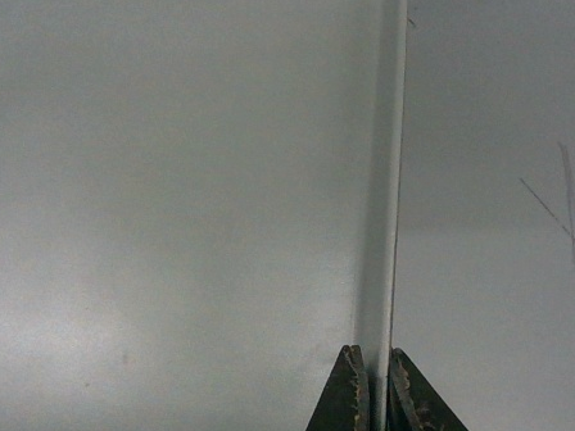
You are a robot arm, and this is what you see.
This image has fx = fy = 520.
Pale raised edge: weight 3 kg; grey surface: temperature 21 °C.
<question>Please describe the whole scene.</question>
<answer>A smooth grey surface fills most of the view, with a soft bright glare at the lower left. A thin, pale raised edge runs from the top to the bottom, right of the middle, and the dark pointed gripper tips sit on either side of it at the bottom. On the right, a few thin dark marks show on another plain grey area.</answer>
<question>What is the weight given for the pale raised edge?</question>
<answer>3 kg</answer>
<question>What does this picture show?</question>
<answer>It shows a close view of a plain grey surface with a long raised edge running down it and two dark gripper tips at the bottom.</answer>
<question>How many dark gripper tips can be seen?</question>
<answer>There are two dark gripper tips.</answer>
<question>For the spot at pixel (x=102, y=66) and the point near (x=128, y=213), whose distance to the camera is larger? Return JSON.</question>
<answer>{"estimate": "spot at pixel (x=102, y=66)"}</answer>
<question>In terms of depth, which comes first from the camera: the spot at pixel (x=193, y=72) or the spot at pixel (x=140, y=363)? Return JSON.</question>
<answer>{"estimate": "spot at pixel (x=140, y=363)"}</answer>
